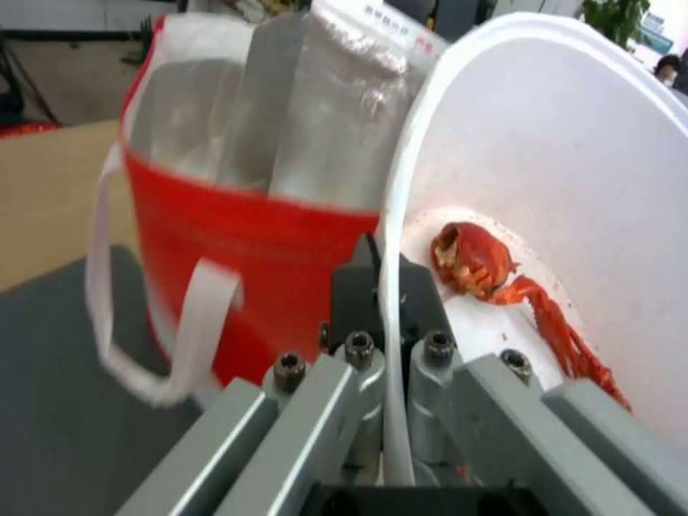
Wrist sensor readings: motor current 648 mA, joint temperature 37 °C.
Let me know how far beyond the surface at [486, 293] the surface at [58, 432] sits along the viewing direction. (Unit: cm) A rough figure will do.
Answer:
about 14cm
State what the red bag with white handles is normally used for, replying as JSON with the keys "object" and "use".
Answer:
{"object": "red bag with white handles", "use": "carrying items"}
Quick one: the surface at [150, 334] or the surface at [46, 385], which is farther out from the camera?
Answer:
the surface at [150, 334]
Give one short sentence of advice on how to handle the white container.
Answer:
Keep it level so that its contents don't spill out.
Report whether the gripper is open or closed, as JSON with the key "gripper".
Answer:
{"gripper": "closed"}
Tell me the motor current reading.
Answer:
648 mA
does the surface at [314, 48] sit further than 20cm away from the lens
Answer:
yes
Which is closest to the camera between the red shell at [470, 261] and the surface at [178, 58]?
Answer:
the red shell at [470, 261]
